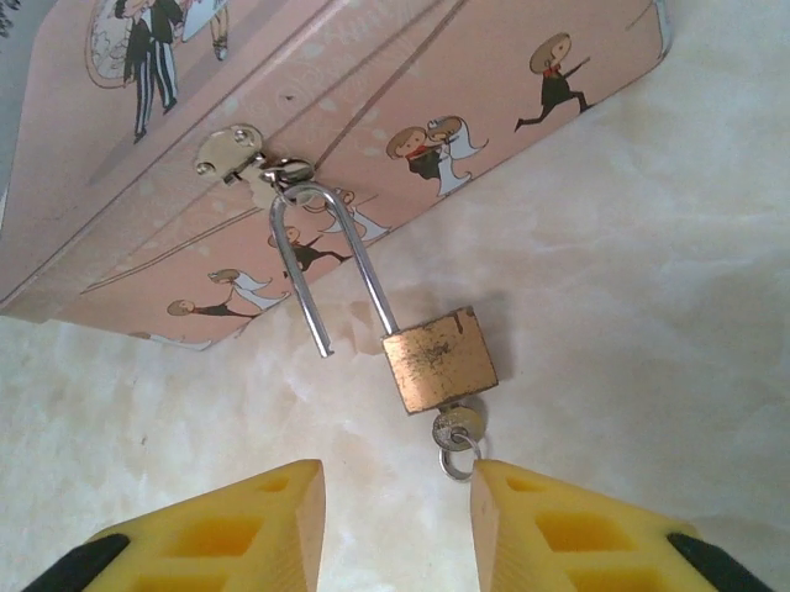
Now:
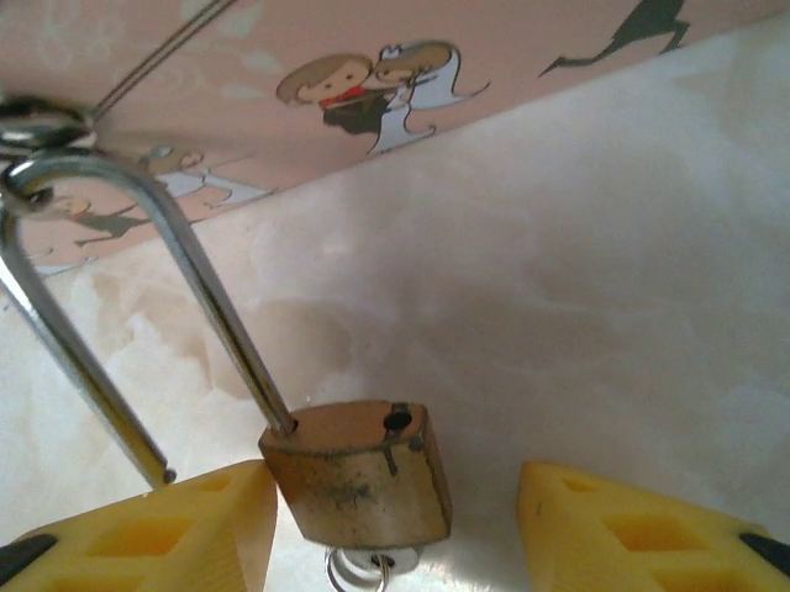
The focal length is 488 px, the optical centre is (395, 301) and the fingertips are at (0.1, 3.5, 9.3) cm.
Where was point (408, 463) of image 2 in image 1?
[468, 324]
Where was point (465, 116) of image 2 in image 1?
[485, 164]
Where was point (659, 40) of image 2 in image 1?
[571, 103]
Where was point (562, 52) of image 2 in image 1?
[519, 116]
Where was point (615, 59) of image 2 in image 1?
[554, 118]
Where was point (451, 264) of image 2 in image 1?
[491, 243]
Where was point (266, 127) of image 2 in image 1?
[383, 174]
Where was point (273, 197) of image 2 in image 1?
[388, 236]
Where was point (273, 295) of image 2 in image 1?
[392, 287]
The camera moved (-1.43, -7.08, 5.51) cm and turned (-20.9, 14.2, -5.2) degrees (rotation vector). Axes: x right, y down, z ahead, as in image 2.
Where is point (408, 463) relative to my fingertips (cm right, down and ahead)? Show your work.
Match in image 1: (468, 324)
Lens distortion: small
Without the rotation = (468, 324) rotated by (20.9, -14.2, 5.2) degrees = (352, 142)
Shift in y = 142 - 463 = -321 px
Pixels from centre = 142 - 301 = -159 px
Depth = (focal length * move down - pixels from centre * move ahead) / shift = (488 * (-7.08) - (-159) * 5.51) / (-321) = (-3455.04 - (-876.09)) / (-321) = -2578.95 / (-321) = 8.0 cm
Right of the camera = (x - centre x) * depth / focal length = (408 - 395) * 8.0 / 488 = 0.2 cm
Down from the camera = (y - centre y) * depth / focal length = (463 - 301) * 8.0 / 488 = 2.7 cm
Offset = (right, down, depth) - fingertips = (0.2, 2.7, 8.0) - (0.1, 3.5, 9.3) = (0.1, -0.8, -1.3) cm
Would closing now pinch that exact spot? maybe
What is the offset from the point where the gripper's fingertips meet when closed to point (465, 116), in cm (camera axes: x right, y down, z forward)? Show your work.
Match in image 1: (485, 164)
Lens distortion: small
Without the rotation = (485, 164) rotated by (20.9, -14.2, 5.2) degrees = (390, -51)
Shift in y = -51 - 116 = -167 px
Pixels from centre = -51 - 301 = -352 px
Depth = (focal length * move down - pixels from centre * move ahead) / shift = (488 * (-7.08) - (-352) * 5.51) / (-167) = (-3455.04 - (-1939.52)) / (-167) = -1515.52 / (-167) = 9.1 cm
Right of the camera = (x - centre x) * depth / focal length = (465 - 395) * 9.1 / 488 = 1.3 cm
Down from the camera = (y - centre y) * depth / focal length = (116 - 301) * 9.1 / 488 = -3.4 cm
Offset = (right, down, depth) - fingertips = (1.3, -3.4, 9.1) - (0.1, 3.5, 9.3) = (1.2, -6.9, -0.2) cm
Would closing now pinch that exact spot? no
